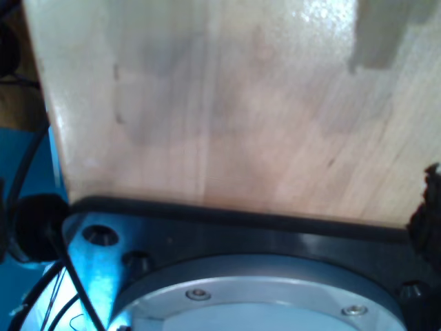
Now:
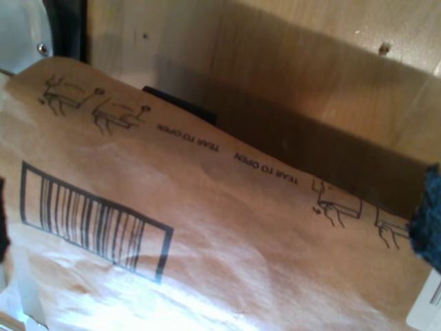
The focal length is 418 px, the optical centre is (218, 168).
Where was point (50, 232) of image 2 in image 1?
out of view
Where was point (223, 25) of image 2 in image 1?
out of view
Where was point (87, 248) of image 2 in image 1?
out of view
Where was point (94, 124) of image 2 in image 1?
out of view
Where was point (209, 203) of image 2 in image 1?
out of view
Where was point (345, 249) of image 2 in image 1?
out of view
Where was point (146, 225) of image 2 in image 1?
out of view
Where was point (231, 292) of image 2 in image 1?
out of view
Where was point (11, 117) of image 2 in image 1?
out of view
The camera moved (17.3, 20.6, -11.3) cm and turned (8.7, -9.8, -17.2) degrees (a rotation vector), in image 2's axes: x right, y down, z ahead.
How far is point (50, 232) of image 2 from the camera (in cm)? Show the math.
Match in image 1: out of view, so can't triangulate
Depth by eye ≈ 19.9 cm
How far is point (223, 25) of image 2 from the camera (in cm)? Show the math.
Match in image 1: out of view, so can't triangulate
Depth by eye ≈ 22.8 cm
